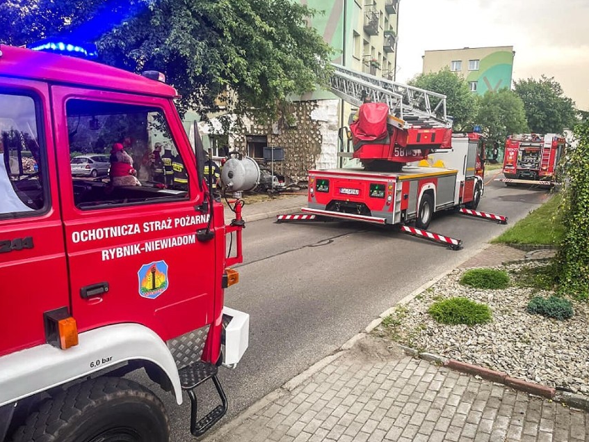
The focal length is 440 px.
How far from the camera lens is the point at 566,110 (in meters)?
45.7

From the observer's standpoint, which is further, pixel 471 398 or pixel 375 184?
pixel 375 184

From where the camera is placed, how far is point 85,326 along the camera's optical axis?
96.3 inches

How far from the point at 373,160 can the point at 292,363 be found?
26.2ft

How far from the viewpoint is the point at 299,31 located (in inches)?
460

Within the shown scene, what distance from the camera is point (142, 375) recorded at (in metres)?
4.26

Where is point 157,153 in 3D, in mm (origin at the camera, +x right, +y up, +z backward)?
(-921, 454, -2988)

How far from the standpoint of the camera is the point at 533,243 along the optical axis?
31.4 ft

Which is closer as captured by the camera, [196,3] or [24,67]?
[24,67]

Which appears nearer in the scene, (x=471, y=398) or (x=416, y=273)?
(x=471, y=398)

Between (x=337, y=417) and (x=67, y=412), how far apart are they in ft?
7.20

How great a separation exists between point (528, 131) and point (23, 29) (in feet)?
154

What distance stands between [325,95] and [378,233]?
1086cm

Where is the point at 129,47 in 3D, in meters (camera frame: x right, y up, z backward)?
(-3.24, 3.40, -8.72)

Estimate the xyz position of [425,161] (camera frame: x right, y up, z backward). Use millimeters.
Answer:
(4076, 1833, -13784)

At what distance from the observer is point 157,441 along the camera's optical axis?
256 cm

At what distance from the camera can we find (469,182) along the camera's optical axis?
1443 centimetres

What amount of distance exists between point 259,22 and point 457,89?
89.5 ft

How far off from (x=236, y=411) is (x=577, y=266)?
505cm

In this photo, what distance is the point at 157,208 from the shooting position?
9.24 feet

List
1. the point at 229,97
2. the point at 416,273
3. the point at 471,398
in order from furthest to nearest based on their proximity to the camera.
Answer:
1. the point at 229,97
2. the point at 416,273
3. the point at 471,398

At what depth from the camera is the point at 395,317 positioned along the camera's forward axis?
5.67m

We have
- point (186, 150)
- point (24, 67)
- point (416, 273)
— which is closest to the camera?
point (24, 67)
